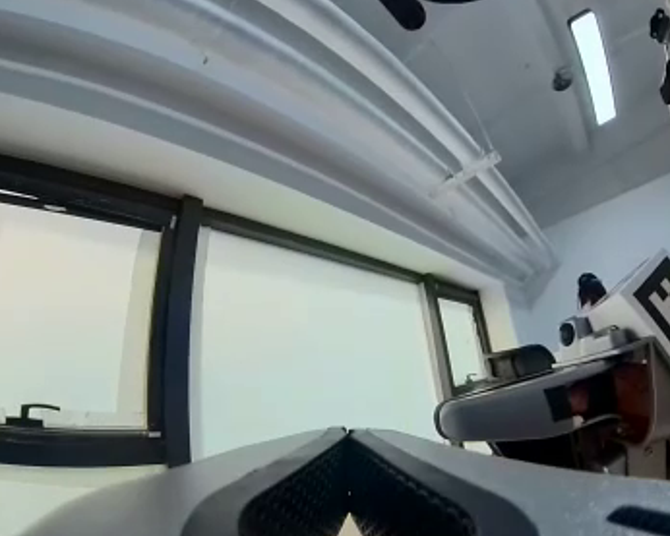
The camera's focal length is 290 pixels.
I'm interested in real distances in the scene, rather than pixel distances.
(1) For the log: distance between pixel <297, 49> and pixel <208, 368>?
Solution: 117.4 cm.
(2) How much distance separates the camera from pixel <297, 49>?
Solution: 87.3 cm.
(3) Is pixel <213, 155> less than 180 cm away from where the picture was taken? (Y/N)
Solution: Y.
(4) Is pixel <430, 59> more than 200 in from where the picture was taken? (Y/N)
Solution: N.
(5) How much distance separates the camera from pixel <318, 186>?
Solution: 126.4 cm.
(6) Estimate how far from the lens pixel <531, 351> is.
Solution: 107.9 cm.
